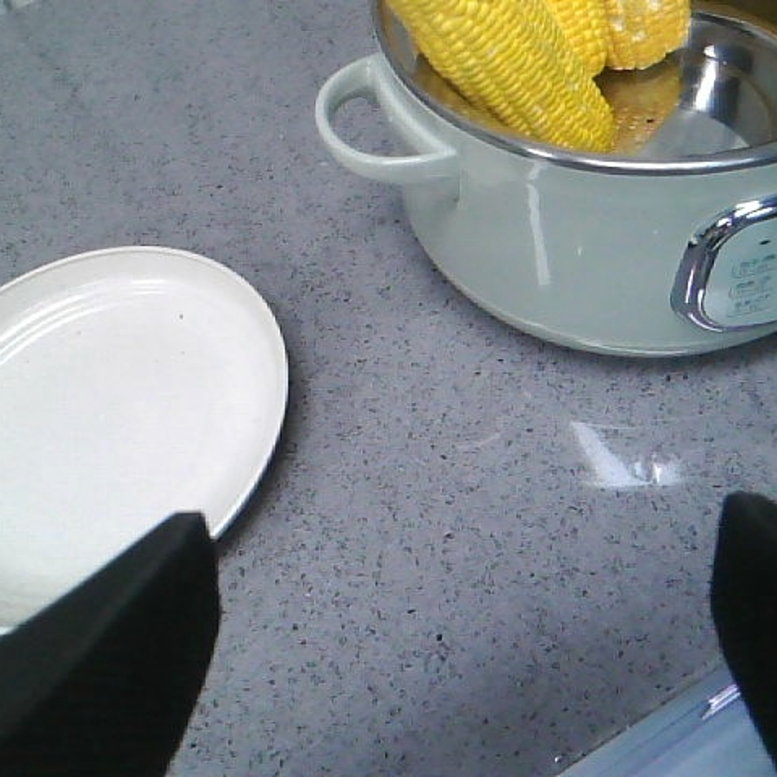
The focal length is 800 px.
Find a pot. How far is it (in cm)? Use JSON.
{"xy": [693, 242], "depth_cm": 28.8}
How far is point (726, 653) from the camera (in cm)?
11.8
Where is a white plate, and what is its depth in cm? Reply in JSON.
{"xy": [128, 368], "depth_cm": 40.6}
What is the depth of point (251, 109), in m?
0.520
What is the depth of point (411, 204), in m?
0.364
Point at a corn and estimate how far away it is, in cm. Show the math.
Location: (505, 55)
Edges: (465, 97), (560, 32)
Size in pixels = sqrt((560 - 465)^2 + (97 - 32)^2) = 115 px
Physical size: about 4.6 cm
Depth = focal length * physical size / size in pixels = 800 * 4.6 / 115 = 32.0 cm
